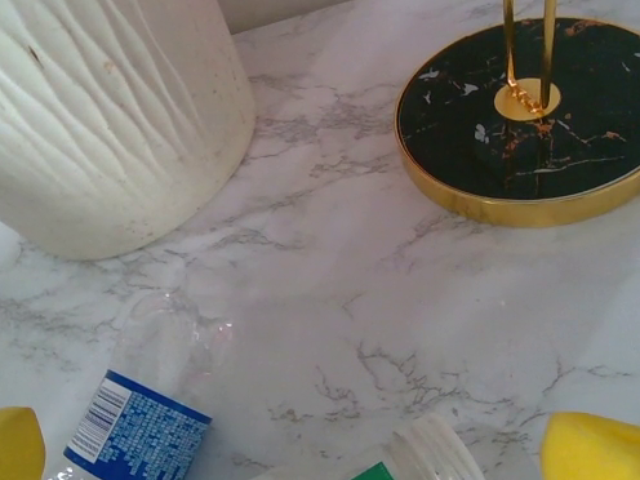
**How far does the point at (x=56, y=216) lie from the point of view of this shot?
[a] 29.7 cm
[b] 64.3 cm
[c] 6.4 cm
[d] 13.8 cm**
a

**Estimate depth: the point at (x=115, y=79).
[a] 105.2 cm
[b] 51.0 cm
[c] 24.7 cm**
c

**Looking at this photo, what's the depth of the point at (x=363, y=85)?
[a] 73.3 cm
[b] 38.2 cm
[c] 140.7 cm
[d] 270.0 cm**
b

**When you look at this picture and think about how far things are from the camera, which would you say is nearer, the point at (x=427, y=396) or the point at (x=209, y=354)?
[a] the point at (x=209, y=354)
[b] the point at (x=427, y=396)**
b

